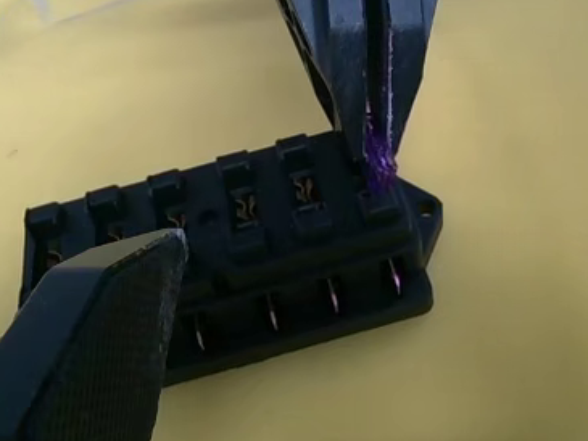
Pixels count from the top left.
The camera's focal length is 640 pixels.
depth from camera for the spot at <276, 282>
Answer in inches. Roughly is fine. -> 5 in
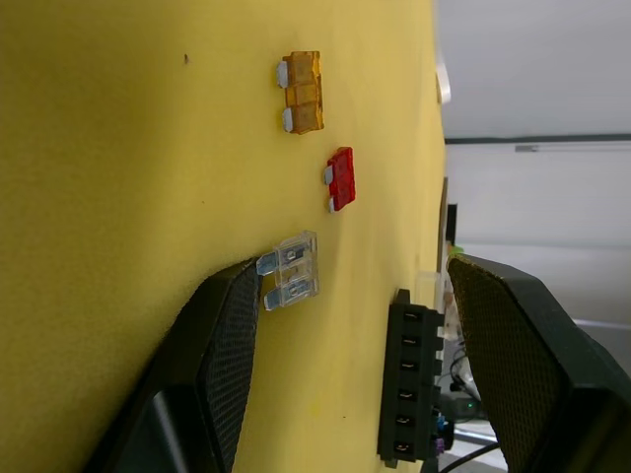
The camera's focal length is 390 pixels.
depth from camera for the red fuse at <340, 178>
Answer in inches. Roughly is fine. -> 5 in
